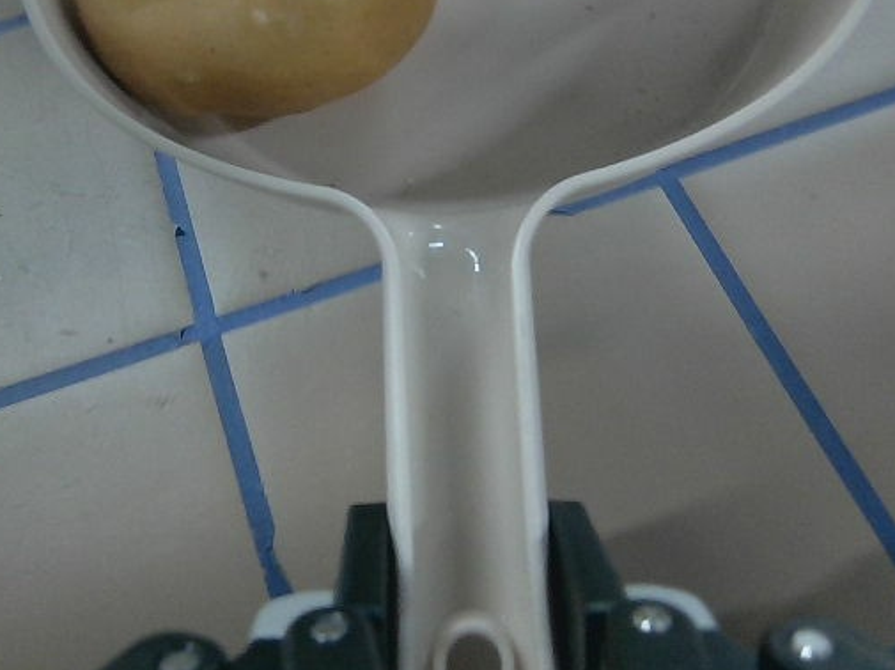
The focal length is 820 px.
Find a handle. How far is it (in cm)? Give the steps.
Location: (461, 376)
Opposite edges: (386, 451), (540, 445)
Apparent size = √((540 − 386)² + (451 − 445)²) = 154 px
Real size ≈ 2.7 cm
Distance = focal length × real size ÷ apparent size = 820 × 2.7 ÷ 154 = 14.4 cm
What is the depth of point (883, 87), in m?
0.461
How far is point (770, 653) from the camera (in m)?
0.105
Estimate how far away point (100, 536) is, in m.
0.370
